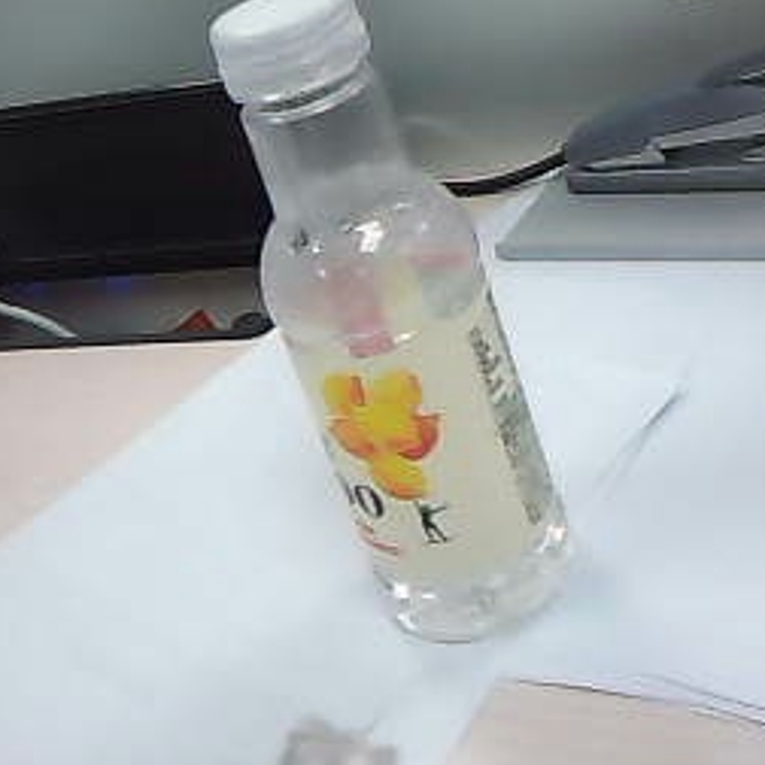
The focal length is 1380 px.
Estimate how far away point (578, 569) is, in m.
0.440
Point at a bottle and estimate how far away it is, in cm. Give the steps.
Pixel: (368, 265)
Endpoints: (290, 346), (485, 271)
Span in the image = sqrt((485 - 290)**2 + (346 - 271)**2) = 209 px
Real span ~ 5.9 cm
Depth = focal length * real span / span in the image = 1380 * 5.9 / 209 = 39.0 cm
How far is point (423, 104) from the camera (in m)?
0.722
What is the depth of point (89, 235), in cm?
77.8
